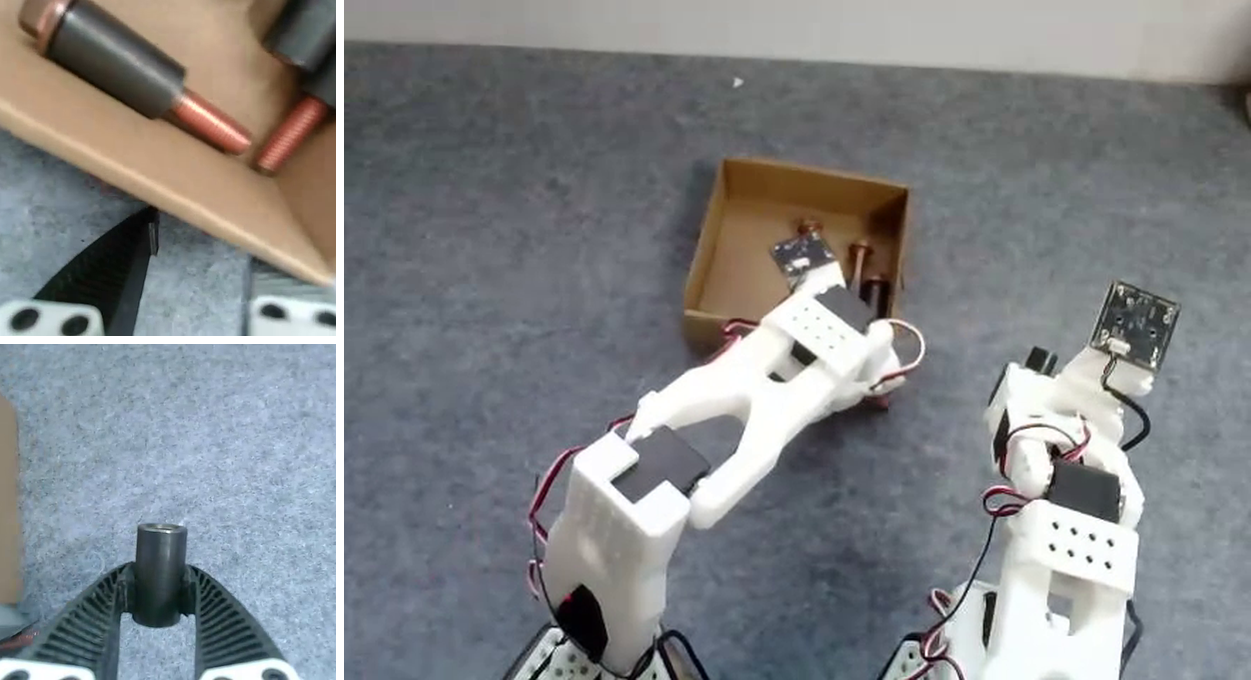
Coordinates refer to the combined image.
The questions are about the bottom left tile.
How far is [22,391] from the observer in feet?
0.838

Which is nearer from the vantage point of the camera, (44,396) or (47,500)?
(47,500)

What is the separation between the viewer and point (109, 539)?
207 millimetres

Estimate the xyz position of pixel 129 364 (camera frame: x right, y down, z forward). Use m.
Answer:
(-0.031, -0.117, 0.252)

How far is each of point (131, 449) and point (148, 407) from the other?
0.036 meters

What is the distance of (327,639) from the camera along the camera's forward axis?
174mm

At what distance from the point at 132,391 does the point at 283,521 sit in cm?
14.7

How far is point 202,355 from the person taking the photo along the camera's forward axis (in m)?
0.246

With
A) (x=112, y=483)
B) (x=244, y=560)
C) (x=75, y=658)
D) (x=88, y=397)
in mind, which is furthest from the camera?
(x=88, y=397)

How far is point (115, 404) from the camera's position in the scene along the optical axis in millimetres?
241

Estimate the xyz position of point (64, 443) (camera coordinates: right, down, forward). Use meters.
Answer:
(-0.076, -0.050, 0.235)

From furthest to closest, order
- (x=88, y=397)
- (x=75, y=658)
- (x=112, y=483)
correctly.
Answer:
(x=88, y=397) → (x=112, y=483) → (x=75, y=658)

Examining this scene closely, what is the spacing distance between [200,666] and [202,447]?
166mm

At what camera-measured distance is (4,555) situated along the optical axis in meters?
0.189

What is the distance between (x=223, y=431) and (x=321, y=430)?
0.218ft

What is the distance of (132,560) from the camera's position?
0.201 m

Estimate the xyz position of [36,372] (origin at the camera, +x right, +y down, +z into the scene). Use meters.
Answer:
(-0.107, -0.113, 0.260)

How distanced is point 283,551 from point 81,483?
0.142 meters

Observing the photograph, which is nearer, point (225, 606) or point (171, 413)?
point (225, 606)

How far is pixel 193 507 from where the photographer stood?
0.208 m

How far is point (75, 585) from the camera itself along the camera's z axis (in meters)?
0.199

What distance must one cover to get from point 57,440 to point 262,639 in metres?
0.204

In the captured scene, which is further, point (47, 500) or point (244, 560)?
point (47, 500)
